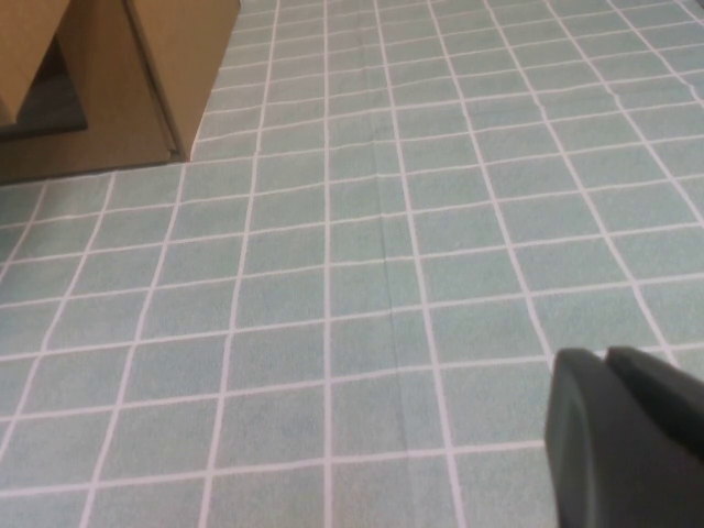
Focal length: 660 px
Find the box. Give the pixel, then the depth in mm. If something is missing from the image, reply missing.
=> (165, 66), 382 millimeters
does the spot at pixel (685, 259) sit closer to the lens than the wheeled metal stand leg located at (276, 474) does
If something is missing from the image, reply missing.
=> missing
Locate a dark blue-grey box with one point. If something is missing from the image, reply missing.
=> missing
